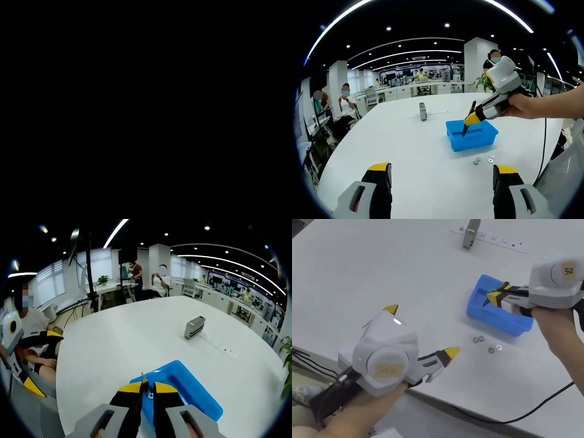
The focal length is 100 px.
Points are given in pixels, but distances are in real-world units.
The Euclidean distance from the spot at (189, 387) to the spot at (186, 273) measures 577.7 centimeters.
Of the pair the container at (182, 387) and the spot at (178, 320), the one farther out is the spot at (178, 320).
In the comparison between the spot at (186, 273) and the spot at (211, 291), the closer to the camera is the spot at (211, 291).
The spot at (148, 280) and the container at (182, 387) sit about 446.9 centimeters from each other.
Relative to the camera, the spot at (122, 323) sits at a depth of 45.0 centimeters.
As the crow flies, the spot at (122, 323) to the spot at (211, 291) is 230.9 centimeters.
